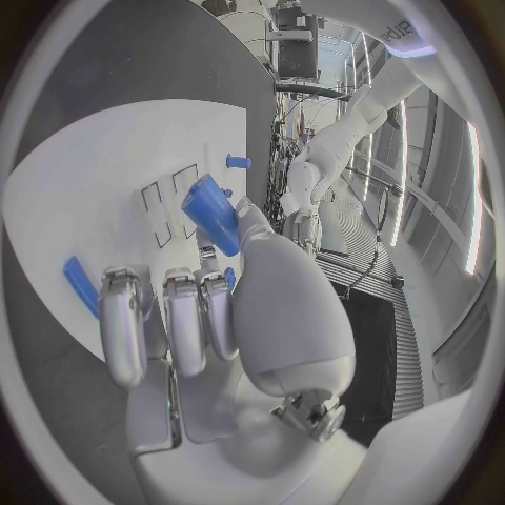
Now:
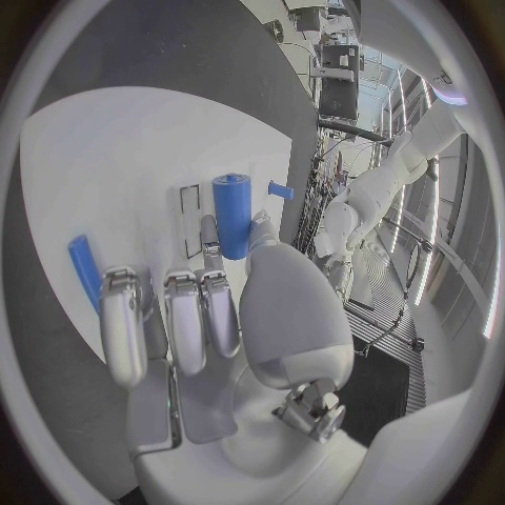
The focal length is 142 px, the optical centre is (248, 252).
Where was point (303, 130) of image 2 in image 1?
[258, 98]
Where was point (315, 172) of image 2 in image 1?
[277, 136]
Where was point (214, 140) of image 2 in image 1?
[167, 135]
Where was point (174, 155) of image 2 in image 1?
[133, 161]
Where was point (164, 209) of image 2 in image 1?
[134, 211]
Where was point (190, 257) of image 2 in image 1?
[162, 246]
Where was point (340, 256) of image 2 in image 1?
[306, 211]
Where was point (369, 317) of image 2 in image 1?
[346, 262]
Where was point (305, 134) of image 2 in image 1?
[261, 101]
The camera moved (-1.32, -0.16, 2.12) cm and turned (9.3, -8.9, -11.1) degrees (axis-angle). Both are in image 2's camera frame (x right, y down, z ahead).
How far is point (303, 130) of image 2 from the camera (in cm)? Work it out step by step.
Match in image 1: (258, 98)
Lens distortion: too large to triangulate
Depth by eye ≈ 33.5 cm
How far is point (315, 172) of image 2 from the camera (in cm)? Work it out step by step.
Match in image 1: (277, 136)
Lens distortion: too large to triangulate
Depth by eye ≈ 53.9 cm
